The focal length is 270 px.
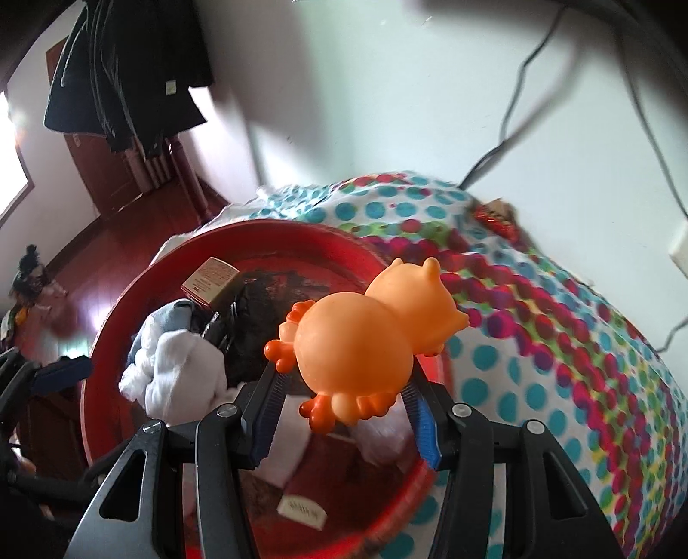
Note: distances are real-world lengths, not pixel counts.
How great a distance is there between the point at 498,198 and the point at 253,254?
313mm

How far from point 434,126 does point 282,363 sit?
35.6cm

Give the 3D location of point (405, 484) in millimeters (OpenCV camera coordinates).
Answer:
(38, 117, 127)

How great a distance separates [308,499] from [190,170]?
3.468 feet

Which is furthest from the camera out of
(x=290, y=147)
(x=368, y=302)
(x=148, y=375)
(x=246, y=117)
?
(x=246, y=117)

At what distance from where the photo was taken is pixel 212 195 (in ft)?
4.93

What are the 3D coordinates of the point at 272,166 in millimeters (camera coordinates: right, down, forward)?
(-211, -377, 714)

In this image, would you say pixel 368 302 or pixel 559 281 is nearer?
pixel 368 302

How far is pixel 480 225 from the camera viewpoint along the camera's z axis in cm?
30.4

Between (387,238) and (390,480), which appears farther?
(387,238)

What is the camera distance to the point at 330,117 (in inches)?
16.84

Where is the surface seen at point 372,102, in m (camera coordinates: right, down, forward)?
(0.047, -0.301, 0.341)

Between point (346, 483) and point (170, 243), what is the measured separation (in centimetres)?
62.4

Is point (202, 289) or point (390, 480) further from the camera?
point (202, 289)

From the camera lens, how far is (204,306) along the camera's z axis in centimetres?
19.7

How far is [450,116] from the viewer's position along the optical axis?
26.9 cm

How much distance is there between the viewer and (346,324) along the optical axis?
0.09m

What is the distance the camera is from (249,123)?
0.66 m

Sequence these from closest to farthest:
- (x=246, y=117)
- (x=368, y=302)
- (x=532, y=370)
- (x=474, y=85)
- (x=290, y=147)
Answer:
(x=368, y=302) < (x=532, y=370) < (x=474, y=85) < (x=290, y=147) < (x=246, y=117)

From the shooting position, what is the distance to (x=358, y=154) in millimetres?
439

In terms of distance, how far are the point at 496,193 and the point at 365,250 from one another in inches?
8.29

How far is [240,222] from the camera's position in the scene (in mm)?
271

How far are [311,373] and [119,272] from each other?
1.80 metres
